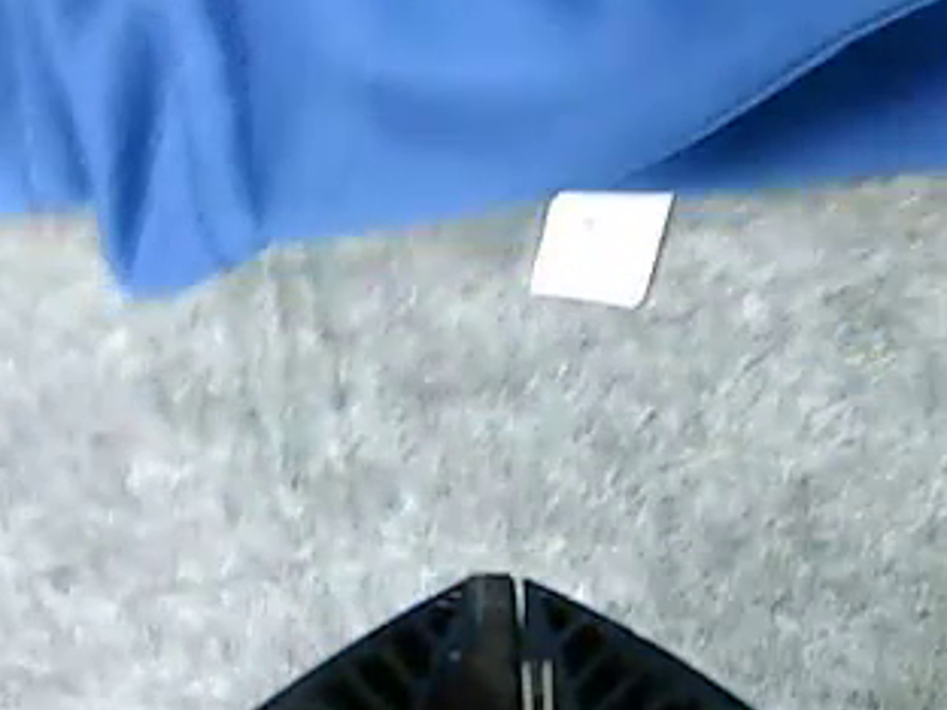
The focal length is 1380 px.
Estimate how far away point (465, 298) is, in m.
0.177
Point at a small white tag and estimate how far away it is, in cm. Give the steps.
Location: (602, 244)
Edge pixels: (542, 236), (659, 253)
Apparent size = sqrt((659 - 542)^2 + (253 - 236)^2) = 118 px
Physical size ≈ 1.5 cm
Depth = focal length * physical size / apparent size = 1380 * 1.5 / 118 = 17.5 cm
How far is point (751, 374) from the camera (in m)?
0.182
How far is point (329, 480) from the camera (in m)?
0.189
